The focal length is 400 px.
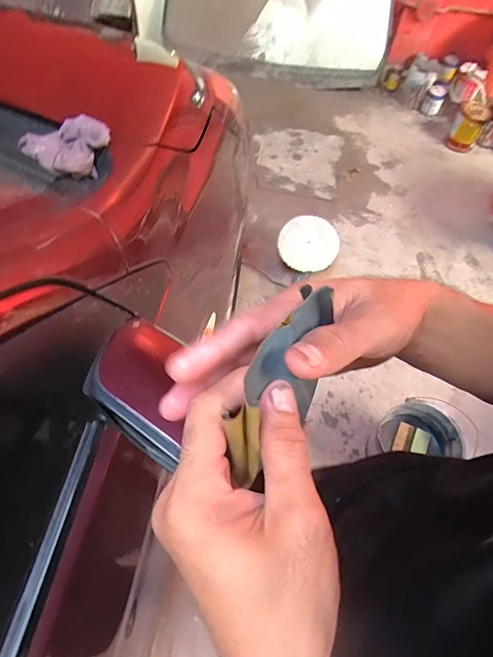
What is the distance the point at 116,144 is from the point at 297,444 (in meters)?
1.358

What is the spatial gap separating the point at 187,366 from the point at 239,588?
102mm

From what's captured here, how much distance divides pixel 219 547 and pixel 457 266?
72.98 inches

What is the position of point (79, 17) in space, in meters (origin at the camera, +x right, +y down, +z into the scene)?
(-0.841, -1.562, 1.987)

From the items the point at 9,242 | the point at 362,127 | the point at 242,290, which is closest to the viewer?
the point at 9,242

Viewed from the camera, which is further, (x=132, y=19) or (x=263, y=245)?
(x=132, y=19)

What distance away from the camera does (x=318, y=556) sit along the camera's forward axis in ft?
0.582

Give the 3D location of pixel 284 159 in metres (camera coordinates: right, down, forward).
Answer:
(0.203, -0.896, 2.096)

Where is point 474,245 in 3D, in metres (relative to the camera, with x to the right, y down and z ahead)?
(1.017, -0.369, 1.761)

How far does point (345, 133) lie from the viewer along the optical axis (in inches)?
90.26

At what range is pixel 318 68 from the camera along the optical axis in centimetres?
225.3

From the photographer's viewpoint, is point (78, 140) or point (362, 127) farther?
point (362, 127)

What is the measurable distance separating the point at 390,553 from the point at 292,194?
1950mm

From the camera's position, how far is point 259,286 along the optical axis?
5.710 ft

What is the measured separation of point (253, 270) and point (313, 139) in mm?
978

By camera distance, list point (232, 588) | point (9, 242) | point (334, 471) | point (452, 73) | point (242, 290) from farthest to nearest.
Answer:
point (452, 73), point (242, 290), point (334, 471), point (9, 242), point (232, 588)

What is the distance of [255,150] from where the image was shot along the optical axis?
208.1 centimetres

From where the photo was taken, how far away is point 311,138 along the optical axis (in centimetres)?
219.4

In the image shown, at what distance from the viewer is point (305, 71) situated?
2.241 m

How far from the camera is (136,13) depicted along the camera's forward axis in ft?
6.582

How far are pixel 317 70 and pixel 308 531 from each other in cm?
262.8

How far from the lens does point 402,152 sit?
7.277ft

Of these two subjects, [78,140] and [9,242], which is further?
[78,140]
